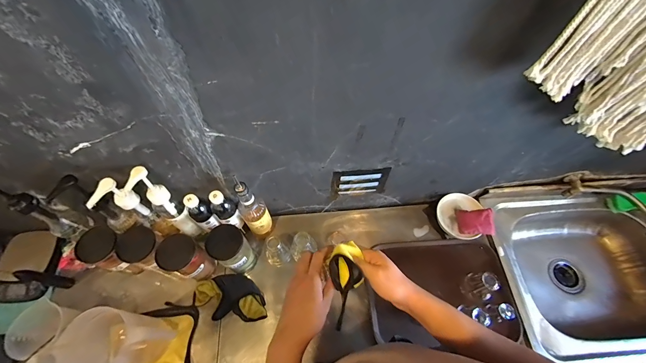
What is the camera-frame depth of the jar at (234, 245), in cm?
78.0
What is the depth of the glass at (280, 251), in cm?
83.3
